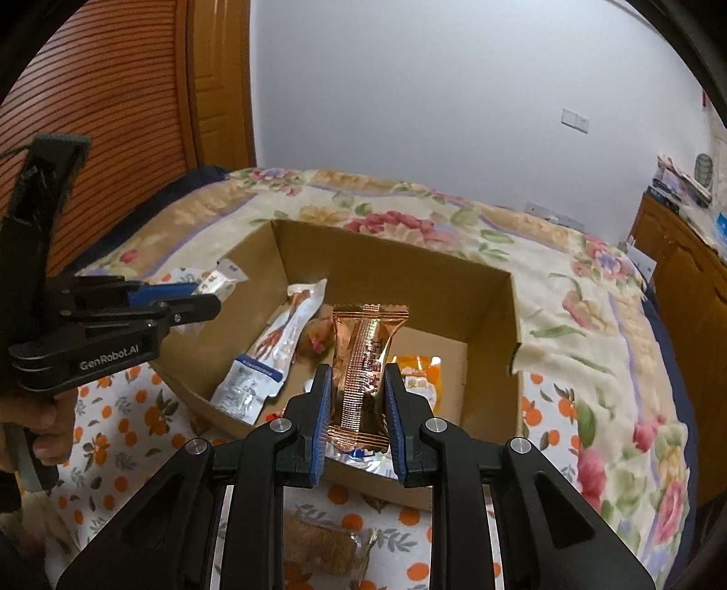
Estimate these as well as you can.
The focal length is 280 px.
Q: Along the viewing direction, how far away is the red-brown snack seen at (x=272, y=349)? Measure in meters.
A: 0.312 meters.
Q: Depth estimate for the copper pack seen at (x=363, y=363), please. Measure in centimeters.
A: 11.9 centimeters.
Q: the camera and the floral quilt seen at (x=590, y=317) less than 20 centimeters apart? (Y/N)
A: N.
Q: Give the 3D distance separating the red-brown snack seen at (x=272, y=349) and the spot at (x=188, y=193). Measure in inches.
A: 24.4 inches.
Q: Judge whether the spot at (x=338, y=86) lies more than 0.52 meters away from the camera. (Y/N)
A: Y.
